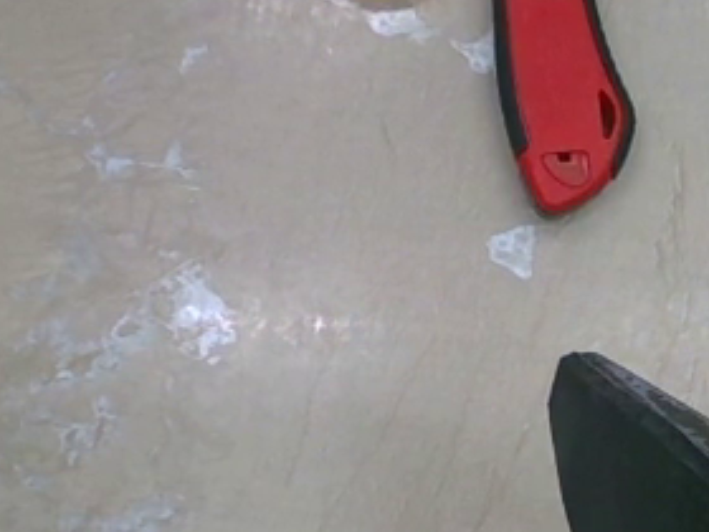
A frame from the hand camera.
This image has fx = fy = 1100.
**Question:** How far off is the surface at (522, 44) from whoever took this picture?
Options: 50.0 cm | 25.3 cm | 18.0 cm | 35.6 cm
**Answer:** 35.6 cm

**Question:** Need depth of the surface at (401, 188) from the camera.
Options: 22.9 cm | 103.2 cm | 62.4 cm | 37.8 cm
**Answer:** 37.8 cm

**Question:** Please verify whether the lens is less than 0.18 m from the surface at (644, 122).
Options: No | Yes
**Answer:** No

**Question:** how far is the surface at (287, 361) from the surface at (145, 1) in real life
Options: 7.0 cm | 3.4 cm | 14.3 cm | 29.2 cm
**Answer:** 14.3 cm

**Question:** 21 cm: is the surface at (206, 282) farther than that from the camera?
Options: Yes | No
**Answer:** Yes

